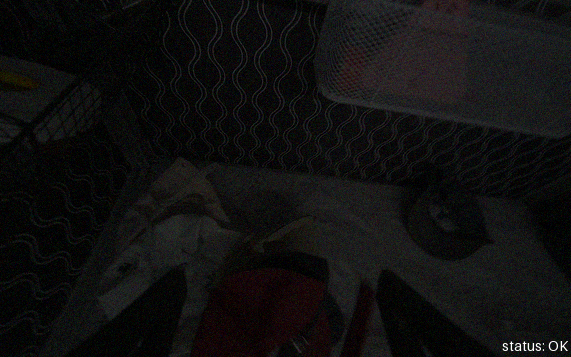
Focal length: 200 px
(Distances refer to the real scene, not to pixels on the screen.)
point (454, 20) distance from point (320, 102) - 0.24 m
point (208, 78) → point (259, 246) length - 0.32 m
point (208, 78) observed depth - 0.40 m
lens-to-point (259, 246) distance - 0.31 m
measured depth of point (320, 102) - 0.42 m
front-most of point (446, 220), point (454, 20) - Point (454, 20)
